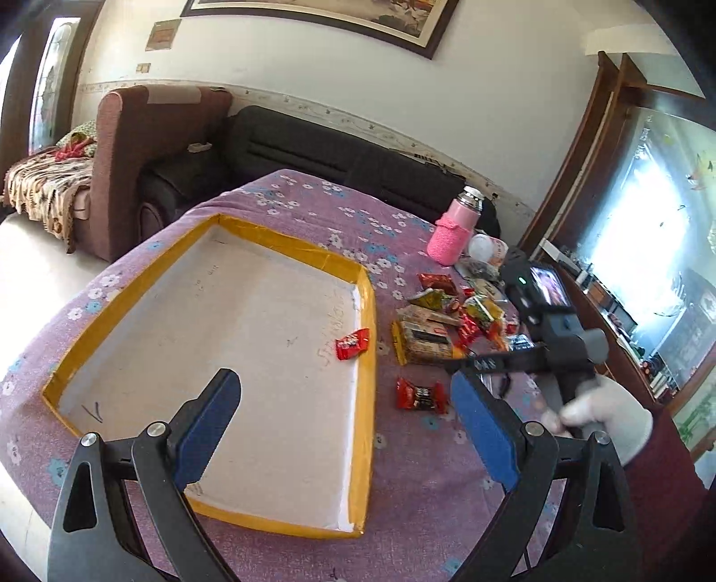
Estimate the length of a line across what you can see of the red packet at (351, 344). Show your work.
True span ~ 3.7 cm
Opposite edges: (336, 352), (369, 337)
Span in the image = sqrt((369 - 336)**2 + (352 - 337)**2) = 36 px
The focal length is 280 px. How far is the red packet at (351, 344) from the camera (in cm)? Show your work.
Distance from the camera = focal length * true span / span in the image = 280 * 3.7 / 36 = 28.8 cm
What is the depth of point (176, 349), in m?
0.208
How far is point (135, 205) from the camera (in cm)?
104.8
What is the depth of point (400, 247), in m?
0.583
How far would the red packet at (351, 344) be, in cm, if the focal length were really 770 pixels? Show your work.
Distance from the camera = focal length * true span / span in the image = 770 * 3.7 / 36 = 79.1 cm
